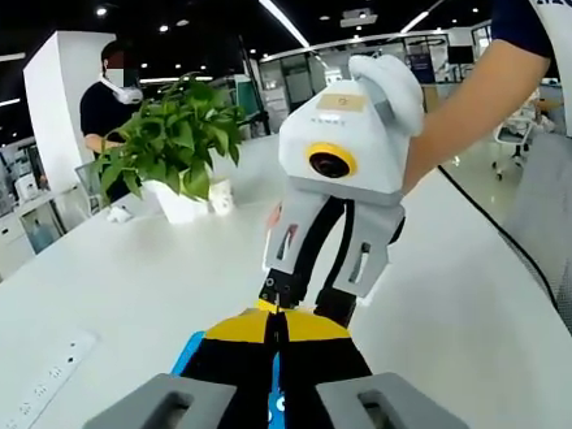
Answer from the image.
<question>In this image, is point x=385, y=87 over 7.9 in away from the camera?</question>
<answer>No.</answer>
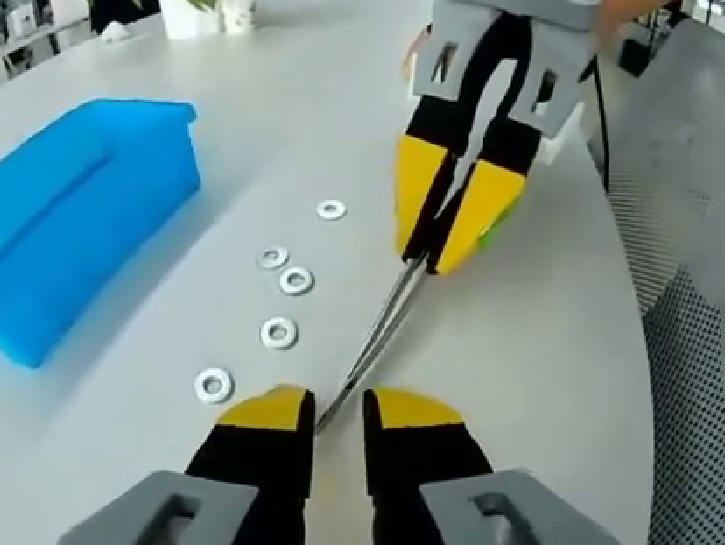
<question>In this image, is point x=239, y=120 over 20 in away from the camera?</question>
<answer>No.</answer>
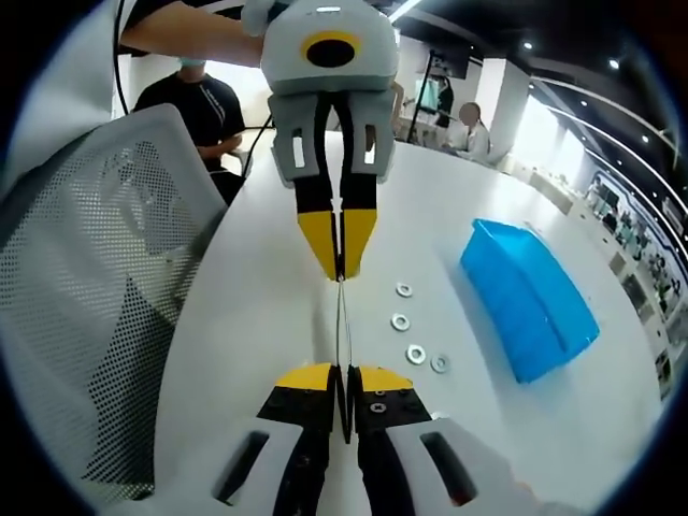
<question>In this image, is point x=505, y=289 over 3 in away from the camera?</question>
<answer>Yes.</answer>
